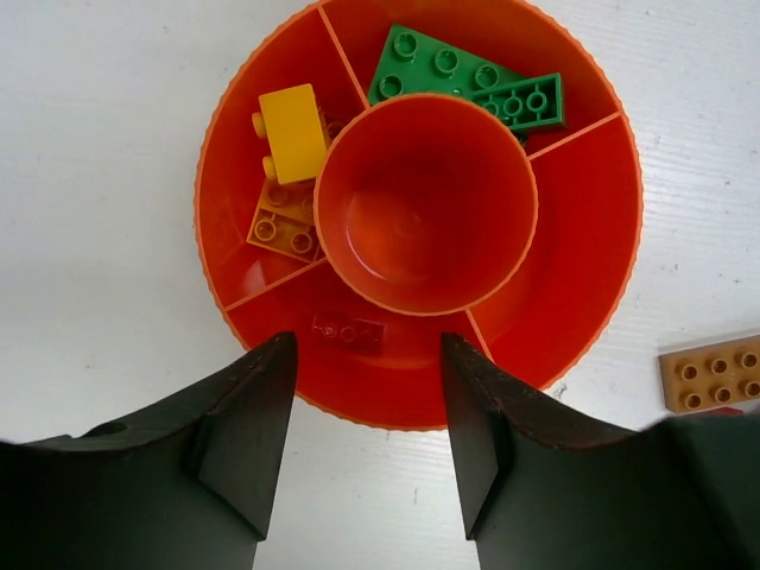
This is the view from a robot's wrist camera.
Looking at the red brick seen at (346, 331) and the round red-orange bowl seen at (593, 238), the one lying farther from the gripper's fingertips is the round red-orange bowl.
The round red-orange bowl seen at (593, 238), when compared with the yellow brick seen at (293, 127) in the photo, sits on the right.
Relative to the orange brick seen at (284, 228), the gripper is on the right.
